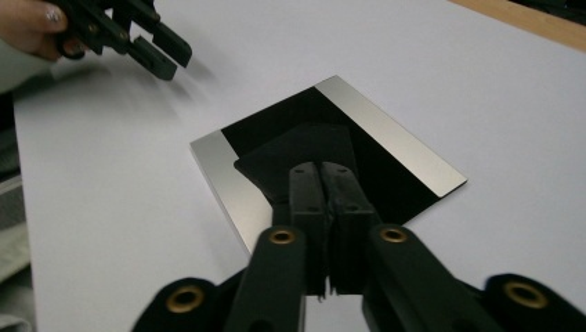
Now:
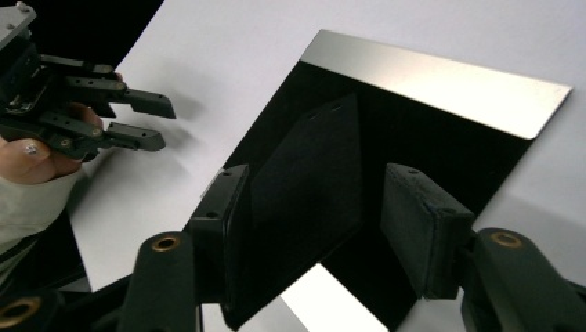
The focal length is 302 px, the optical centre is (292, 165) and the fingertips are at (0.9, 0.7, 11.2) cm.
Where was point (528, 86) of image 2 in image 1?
[447, 169]
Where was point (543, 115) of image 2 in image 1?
[449, 187]
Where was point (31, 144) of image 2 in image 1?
[56, 11]
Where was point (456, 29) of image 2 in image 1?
[421, 120]
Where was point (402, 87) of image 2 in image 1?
[379, 138]
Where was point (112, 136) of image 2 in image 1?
[134, 47]
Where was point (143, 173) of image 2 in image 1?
[127, 98]
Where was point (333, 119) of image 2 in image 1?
[331, 133]
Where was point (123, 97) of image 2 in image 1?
[151, 25]
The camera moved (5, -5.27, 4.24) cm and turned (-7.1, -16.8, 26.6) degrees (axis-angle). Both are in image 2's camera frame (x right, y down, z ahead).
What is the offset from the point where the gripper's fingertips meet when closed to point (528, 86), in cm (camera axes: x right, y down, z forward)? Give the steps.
Same point in image 1: (447, 169)
Lens distortion: small
Without the rotation = (447, 169) rotated by (7.1, 16.8, -26.6) degrees = (556, 17)
Disparity in y = 17 − 86 = -69 px
Pixels from centre = 17 − 165 = -148 px
Depth = (focal length × move down − pixels from centre × move ahead) ÷ disparity = (302 × (-5.27) − (-148) × 4.24) ÷ (-69) = (-1591.54 − (-627.52)) ÷ (-69) = -964.02 ÷ (-69) = 14.0 cm
Right of the camera ≈ 11.1 cm
Down from the camera ≈ -3.7 cm
Offset = (right, down, depth) − fingertips = (11.1, -3.7, 14.0) − (0.9, 0.7, 11.2) = (10.2, -4.4, 2.8) cm
Between the fingers? no
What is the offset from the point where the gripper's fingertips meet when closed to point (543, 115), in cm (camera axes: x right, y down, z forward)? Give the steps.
Same point in image 1: (449, 187)
Lens distortion: small
Without the rotation = (449, 187) rotated by (7.1, 16.8, -26.6) degrees = (568, 36)
Disparity in y = 36 − 115 = -79 px
Pixels from centre = 36 − 165 = -129 px
Depth = (focal length × move down − pixels from centre × move ahead) ÷ disparity = (302 × (-5.27) − (-129) × 4.24) ÷ (-79) = (-1591.54 − (-546.96)) ÷ (-79) = -1044.58 ÷ (-79) = 13.2 cm
Right of the camera = (x − centre x) × depth ÷ focal length = (543 − 292) × 13.2 ÷ 302 = 11.0 cm
Down from the camera = (y − centre y) × depth ÷ focal length = (115 − 165) × 13.2 ÷ 302 = -2.2 cm
Offset = (right, down, depth) − fingertips = (11.0, -2.2, 13.2) − (0.9, 0.7, 11.2) = (10.1, -2.9, 2.0) cm
Between the fingers? no
